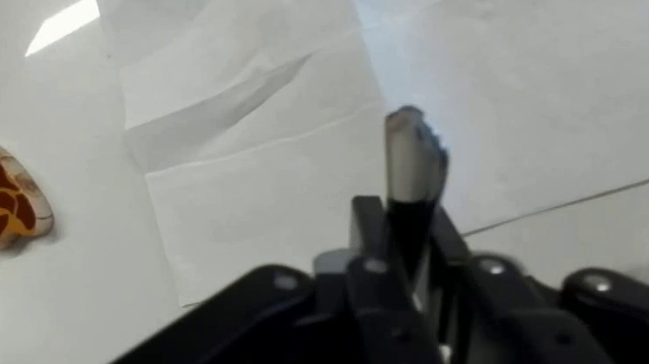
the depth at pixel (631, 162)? About 21.1 cm
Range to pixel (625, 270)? About 21.4 cm
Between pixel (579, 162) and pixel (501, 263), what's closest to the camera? Pixel (501, 263)
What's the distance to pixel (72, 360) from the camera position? About 29.3 cm
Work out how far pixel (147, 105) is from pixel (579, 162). About 17.2 cm
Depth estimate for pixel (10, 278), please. About 30.4 cm
